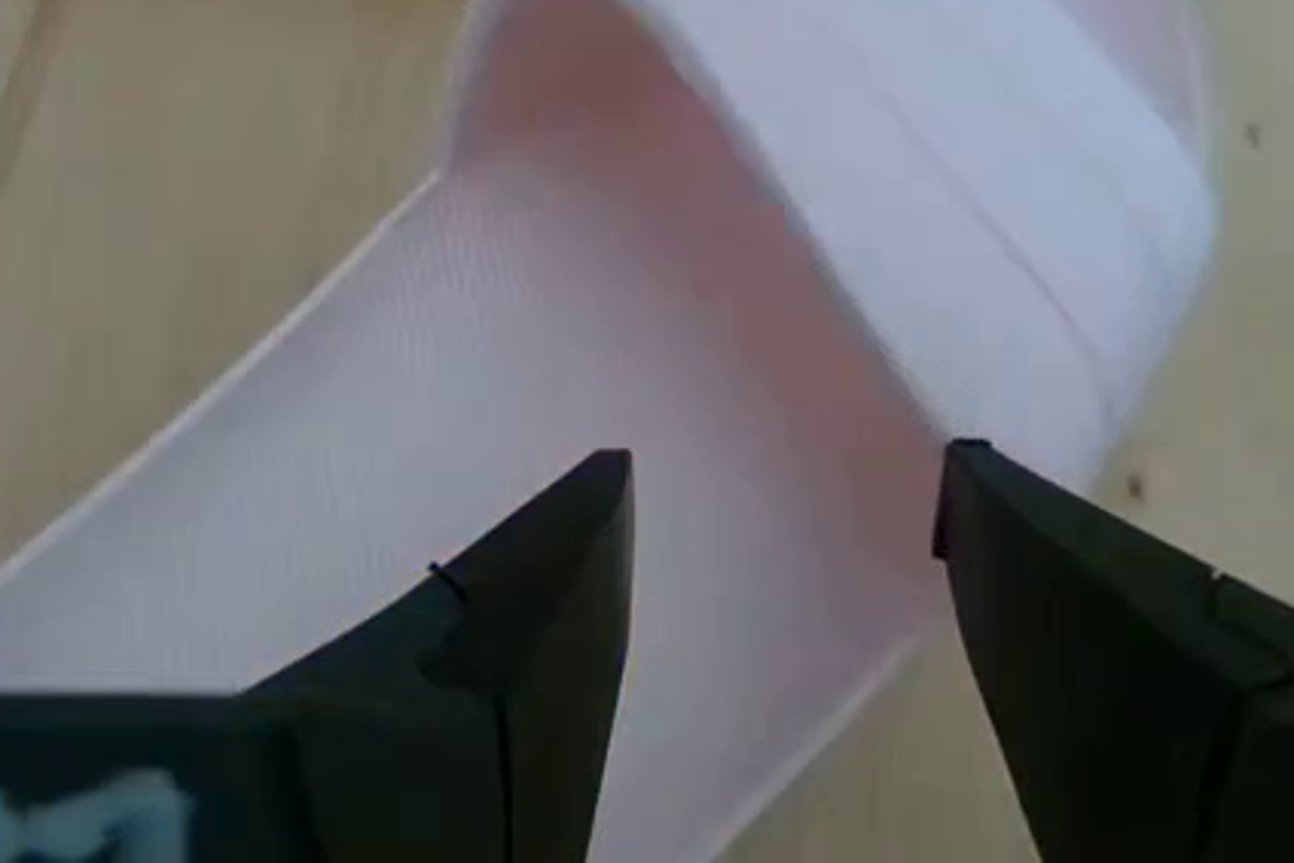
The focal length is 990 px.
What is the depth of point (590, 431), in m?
0.147
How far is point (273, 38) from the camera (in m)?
0.167
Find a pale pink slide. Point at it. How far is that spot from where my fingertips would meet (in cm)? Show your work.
Where the fingertips would meet: pixel (787, 488), depth ≈ 10.9 cm
Pale pink slide: pixel (718, 224), depth ≈ 15.5 cm
Forward = object depth − fingertip depth = 15.5 − 10.9 = 4.6 cm
Right of the fingertips ≈ -0.6 cm
Down from the fingertips ≈ -3.3 cm
Total distance = √(forward² + right² + down²) = √(4.6² + (-0.6)² + (-3.3)²) = 5.7 cm
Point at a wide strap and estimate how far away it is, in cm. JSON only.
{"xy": [993, 41], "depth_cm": 13.1}
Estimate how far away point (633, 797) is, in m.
0.130
